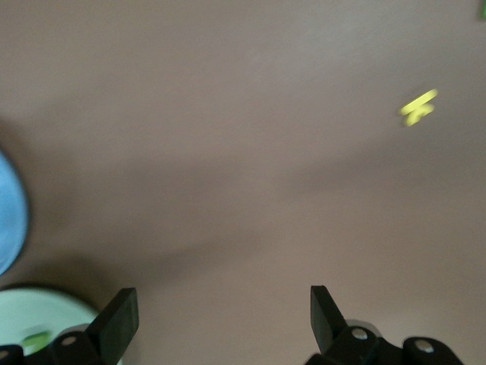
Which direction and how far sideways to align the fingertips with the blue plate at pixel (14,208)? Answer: 24 cm left
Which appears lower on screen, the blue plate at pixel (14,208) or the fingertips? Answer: the fingertips
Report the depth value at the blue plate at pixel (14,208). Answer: around 31 cm
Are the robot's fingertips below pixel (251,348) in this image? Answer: no
